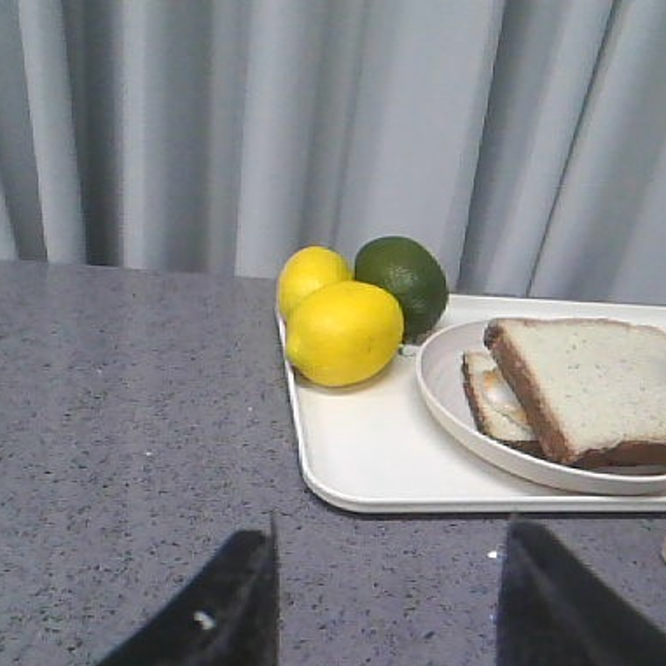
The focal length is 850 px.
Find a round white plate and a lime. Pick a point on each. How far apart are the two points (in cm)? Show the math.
Round white plate: pixel (441, 353), depth: about 58.7 cm
Lime: pixel (394, 263), depth: about 58.8 cm
Difference across the image: about 7.0 cm
Depth difference = 58.8 - 58.7 = 0.1 cm
Distance = sqrt(difference across the image^2 + depth difference^2) = sqrt(7.0^2 + 0.1^2) = 7.0 cm
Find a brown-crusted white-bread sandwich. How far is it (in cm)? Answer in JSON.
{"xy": [612, 394], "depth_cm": 49.0}
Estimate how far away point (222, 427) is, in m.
0.49
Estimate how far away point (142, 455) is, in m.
0.46
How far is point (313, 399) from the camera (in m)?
0.53
